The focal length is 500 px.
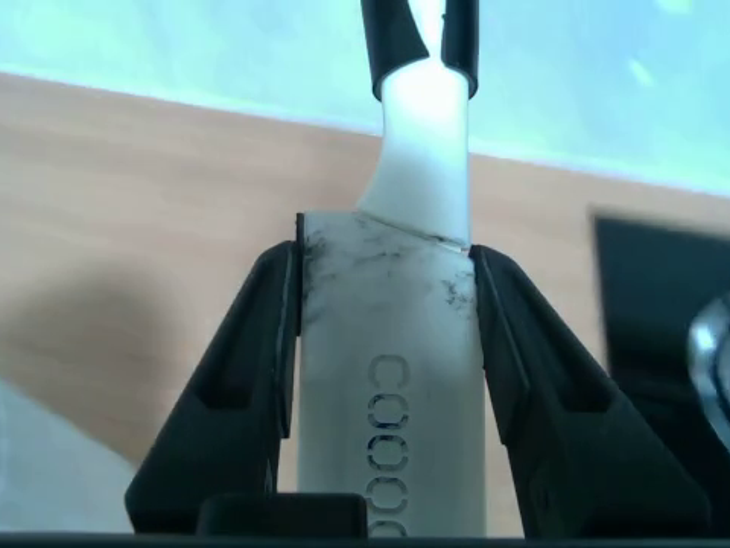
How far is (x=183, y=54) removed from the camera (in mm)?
573

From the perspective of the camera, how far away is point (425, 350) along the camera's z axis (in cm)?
11.1

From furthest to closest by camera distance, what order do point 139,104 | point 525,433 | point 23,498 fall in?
1. point 139,104
2. point 23,498
3. point 525,433

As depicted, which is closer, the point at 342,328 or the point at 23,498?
the point at 342,328

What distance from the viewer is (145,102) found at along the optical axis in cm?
64.1

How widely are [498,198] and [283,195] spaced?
0.238 metres

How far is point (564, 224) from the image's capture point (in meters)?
0.544

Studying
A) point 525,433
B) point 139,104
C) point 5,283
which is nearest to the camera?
point 525,433

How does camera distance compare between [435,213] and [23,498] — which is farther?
[23,498]

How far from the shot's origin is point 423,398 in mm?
110

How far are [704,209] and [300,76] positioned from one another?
0.482 meters

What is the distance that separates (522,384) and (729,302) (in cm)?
50.8

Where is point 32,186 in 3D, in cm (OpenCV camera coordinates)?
(-37.1, -9.8, 54.1)

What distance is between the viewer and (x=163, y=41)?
56.5 cm

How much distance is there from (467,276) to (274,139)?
1.742 feet

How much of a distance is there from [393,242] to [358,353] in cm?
2.7

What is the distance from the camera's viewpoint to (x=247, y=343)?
96 millimetres

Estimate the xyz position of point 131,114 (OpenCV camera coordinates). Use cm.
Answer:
(-29.9, -20.4, 62.6)

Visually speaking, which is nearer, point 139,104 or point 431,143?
point 431,143

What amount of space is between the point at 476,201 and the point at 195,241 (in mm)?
303

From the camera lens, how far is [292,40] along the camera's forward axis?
0.531 m

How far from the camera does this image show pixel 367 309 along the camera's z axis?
0.112 m

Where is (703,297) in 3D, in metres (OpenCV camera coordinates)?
(0.328, 0.023, 0.491)
